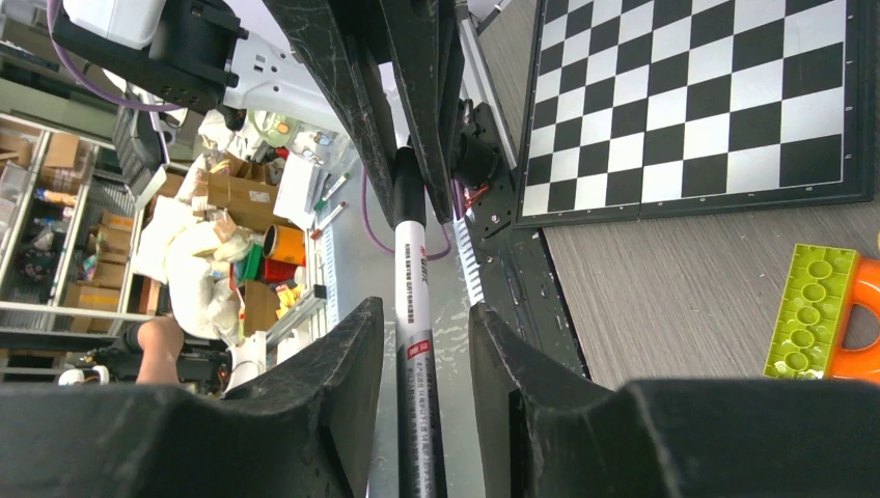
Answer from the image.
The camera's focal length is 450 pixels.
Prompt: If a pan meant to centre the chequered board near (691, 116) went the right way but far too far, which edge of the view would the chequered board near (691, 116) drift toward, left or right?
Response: left

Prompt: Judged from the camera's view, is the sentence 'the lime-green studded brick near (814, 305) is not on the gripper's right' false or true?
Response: false

